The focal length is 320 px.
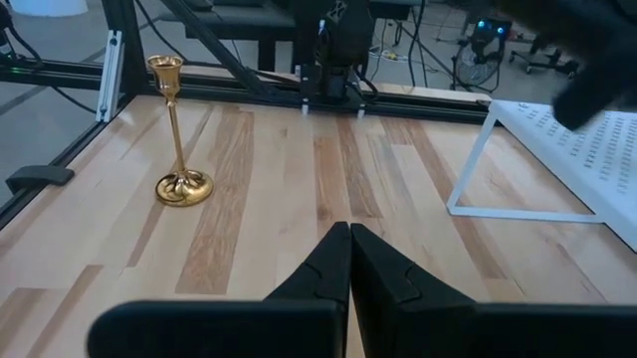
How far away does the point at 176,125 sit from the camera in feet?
1.128

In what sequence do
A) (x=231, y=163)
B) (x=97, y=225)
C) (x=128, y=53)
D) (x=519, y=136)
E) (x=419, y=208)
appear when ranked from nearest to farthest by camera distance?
1. (x=519, y=136)
2. (x=97, y=225)
3. (x=419, y=208)
4. (x=231, y=163)
5. (x=128, y=53)

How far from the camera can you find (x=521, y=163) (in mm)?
545

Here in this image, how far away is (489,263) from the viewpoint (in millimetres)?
358

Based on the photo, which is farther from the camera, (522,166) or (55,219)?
(522,166)

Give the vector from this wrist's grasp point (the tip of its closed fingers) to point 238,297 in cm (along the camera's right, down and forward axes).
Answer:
(-8.3, 8.6, 18.1)

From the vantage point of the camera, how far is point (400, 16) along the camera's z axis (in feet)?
3.105

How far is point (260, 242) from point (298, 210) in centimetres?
6.7

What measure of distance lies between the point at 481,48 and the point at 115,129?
371.8 cm

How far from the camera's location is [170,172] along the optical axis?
416 millimetres

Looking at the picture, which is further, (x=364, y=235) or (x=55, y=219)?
(x=55, y=219)

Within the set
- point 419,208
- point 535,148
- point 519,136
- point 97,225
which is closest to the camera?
point 535,148

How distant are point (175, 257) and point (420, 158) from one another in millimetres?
383

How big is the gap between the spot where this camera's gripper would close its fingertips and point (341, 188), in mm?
327

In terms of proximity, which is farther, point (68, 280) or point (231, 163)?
point (231, 163)

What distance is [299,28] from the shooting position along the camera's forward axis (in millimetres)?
862

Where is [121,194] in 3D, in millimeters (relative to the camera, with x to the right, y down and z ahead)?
(-230, 15, 374)

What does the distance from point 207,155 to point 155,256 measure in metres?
0.179

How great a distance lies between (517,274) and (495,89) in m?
3.508

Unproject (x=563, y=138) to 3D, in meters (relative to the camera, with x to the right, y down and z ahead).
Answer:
(0.213, -0.037, 0.279)

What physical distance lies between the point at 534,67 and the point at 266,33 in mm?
4462

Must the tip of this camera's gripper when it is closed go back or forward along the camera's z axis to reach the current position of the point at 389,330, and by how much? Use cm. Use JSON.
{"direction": "back", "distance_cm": 4.7}

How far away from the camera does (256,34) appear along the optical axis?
88.0cm

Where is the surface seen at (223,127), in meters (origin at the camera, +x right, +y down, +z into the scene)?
(-0.155, -0.087, 0.522)

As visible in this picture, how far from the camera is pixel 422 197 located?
44.0cm

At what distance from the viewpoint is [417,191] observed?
44.9 centimetres

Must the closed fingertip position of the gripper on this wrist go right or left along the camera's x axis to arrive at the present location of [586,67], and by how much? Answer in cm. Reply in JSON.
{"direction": "right", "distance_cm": 14.5}
